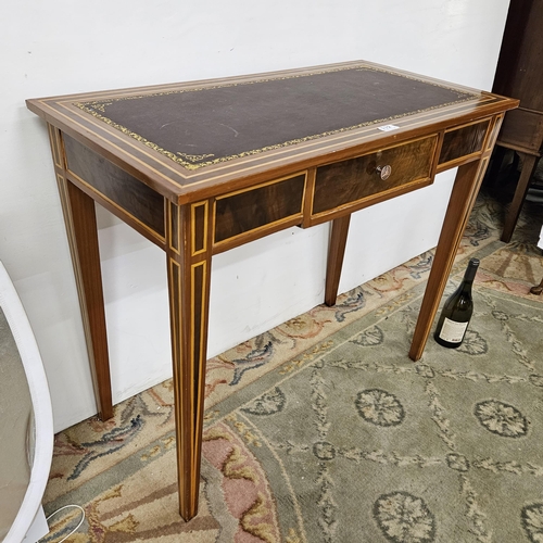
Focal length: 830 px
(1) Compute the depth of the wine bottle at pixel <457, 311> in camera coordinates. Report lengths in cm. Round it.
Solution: The estimated depth of the wine bottle at pixel <457, 311> from the camera is 270 cm.
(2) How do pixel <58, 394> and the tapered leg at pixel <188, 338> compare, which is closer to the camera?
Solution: Measured from the camera, the closer of pixel <58, 394> and the tapered leg at pixel <188, 338> is the tapered leg at pixel <188, 338>.
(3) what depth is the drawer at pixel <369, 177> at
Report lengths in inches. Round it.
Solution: In camera coordinates, the drawer at pixel <369, 177> has a depth of 72 in.
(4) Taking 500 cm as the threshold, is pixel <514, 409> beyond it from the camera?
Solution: No.
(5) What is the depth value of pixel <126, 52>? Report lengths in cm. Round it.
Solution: The range from the camera to pixel <126, 52> is 191 cm.
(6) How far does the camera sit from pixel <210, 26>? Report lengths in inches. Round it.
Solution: The z-distance from the camera to pixel <210, 26> is 80 in.
